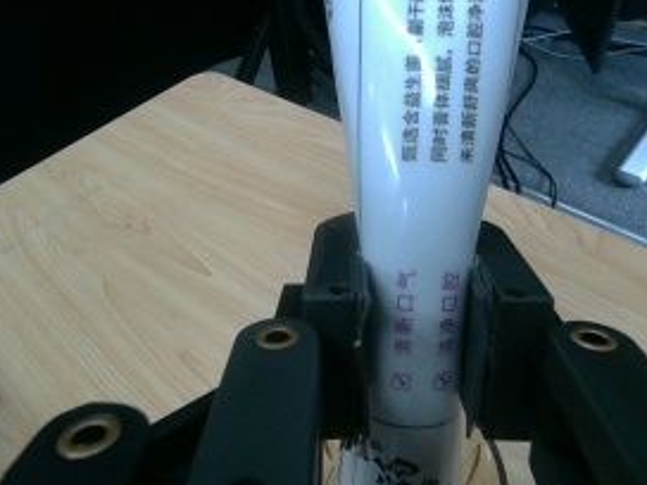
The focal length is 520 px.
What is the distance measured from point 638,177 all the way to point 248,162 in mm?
1072

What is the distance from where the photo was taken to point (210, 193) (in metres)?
0.436

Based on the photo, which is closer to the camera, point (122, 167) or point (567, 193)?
point (122, 167)

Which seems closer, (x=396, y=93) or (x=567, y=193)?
(x=396, y=93)

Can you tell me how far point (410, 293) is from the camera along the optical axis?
0.275 ft

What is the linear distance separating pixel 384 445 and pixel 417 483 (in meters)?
0.010

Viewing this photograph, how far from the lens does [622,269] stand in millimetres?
336

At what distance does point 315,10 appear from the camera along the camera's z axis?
1431 mm

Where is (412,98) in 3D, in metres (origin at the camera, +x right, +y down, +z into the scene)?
(0.013, -0.020, 0.071)

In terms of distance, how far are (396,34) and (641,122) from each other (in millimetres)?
1565

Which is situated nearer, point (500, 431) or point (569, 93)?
point (500, 431)

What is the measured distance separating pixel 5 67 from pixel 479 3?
1.015 metres

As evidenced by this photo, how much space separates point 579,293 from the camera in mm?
328

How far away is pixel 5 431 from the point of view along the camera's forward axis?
0.315 meters

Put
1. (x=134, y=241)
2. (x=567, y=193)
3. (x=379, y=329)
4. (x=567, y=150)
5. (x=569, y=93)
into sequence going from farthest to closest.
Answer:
1. (x=569, y=93)
2. (x=567, y=150)
3. (x=567, y=193)
4. (x=134, y=241)
5. (x=379, y=329)

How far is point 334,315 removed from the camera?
77 millimetres

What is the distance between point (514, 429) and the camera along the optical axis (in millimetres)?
80

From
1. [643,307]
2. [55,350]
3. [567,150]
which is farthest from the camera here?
[567,150]

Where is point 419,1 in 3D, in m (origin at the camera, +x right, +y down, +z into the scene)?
(0.013, -0.032, 0.066)

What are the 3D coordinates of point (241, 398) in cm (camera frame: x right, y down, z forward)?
(-0.9, 1.8, 6.1)

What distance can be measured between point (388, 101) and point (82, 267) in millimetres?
376

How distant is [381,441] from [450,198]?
4.6 cm

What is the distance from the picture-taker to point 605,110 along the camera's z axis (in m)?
1.403
